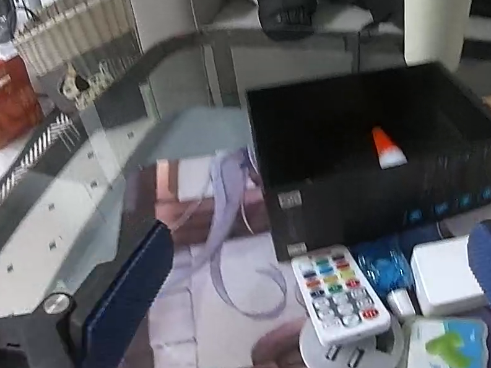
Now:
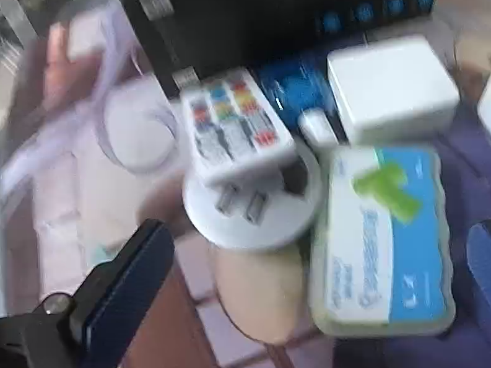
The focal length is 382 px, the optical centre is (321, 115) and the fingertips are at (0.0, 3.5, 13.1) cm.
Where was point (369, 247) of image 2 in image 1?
out of view
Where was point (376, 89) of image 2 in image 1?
[448, 278]
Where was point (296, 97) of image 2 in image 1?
[385, 276]
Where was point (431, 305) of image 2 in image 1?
out of view
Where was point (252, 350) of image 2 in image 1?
out of view
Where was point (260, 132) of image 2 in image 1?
[365, 308]
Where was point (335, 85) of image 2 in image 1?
[416, 271]
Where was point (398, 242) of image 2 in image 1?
out of view
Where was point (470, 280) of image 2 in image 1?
out of view
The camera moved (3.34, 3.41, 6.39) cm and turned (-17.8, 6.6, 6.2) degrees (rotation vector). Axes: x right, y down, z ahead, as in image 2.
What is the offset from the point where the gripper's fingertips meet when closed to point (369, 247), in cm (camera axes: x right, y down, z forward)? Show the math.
Match in image 1: out of view, so can't triangulate
Depth by eye: about 13.7 cm
Right of the camera: about 1.8 cm
Down from the camera: about 5.0 cm
From the fingertips = (right, down, depth) - fingertips = (1.8, 5.0, 13.7) - (0.0, 3.5, 13.1) = (1.8, 1.5, 0.6) cm
Between the fingers? maybe
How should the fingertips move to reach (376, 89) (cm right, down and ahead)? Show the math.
Match in image 1: (448, 278)
Lens distortion: too large to triangulate
Depth by eye: about 17.7 cm
Right of the camera = (x - centre x) * depth / focal length = (376 - 321) * 17.7 / 382 = 2.5 cm
Down from the camera = (y - centre y) * depth / focal length = (89 - 115) * 17.7 / 382 = -1.2 cm
From the fingertips = (right, down, depth) - fingertips = (2.5, -1.2, 17.7) - (0.0, 3.5, 13.1) = (2.5, -4.7, 4.6) cm
Between the fingers? no
